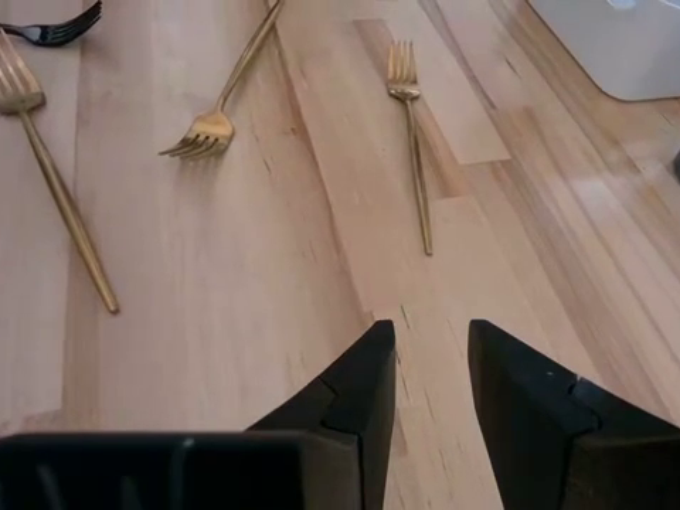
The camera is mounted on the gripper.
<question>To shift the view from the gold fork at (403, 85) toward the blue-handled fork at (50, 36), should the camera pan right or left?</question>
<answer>Left</answer>
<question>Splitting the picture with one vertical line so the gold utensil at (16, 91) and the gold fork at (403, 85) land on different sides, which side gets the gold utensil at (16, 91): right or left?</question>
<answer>Left</answer>
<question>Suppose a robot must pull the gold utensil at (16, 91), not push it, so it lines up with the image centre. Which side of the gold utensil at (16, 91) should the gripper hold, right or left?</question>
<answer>Right</answer>
